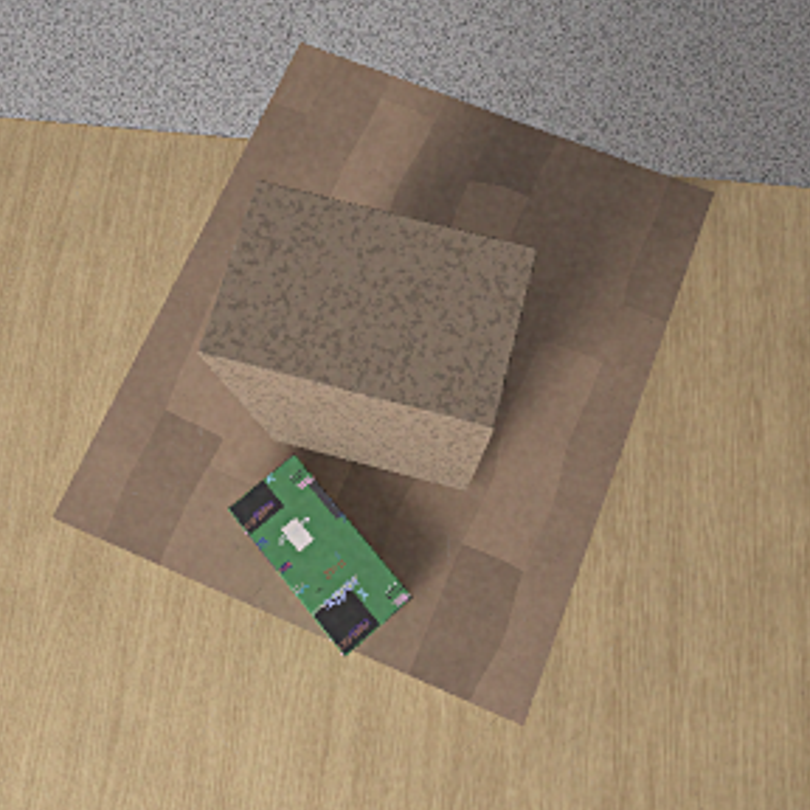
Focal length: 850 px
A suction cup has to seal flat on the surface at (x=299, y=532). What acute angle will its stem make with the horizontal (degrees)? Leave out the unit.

90

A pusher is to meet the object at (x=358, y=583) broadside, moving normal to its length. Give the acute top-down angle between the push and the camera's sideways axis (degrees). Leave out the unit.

37

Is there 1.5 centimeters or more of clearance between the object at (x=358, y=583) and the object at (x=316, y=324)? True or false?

false

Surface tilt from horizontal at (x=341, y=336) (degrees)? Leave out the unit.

0

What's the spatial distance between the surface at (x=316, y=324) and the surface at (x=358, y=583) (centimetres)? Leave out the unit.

22.8

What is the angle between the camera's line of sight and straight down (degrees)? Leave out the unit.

13

